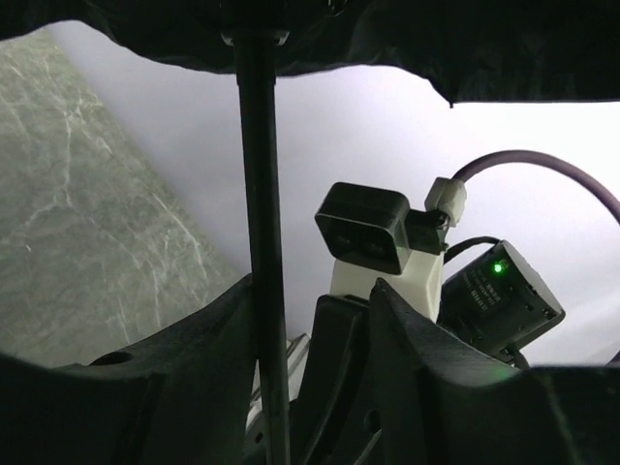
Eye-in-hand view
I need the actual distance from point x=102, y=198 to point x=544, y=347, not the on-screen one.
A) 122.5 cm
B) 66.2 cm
B)

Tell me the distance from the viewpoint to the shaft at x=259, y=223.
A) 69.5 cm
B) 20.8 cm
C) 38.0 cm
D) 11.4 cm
D)

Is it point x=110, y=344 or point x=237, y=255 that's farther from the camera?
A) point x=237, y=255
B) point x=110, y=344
A)

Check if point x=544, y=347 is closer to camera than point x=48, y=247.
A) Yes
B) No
B)

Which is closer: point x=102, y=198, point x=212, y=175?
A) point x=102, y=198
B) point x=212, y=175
A)

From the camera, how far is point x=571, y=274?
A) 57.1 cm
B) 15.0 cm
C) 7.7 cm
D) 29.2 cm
A)

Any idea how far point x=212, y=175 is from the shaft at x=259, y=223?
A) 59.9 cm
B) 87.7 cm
A)

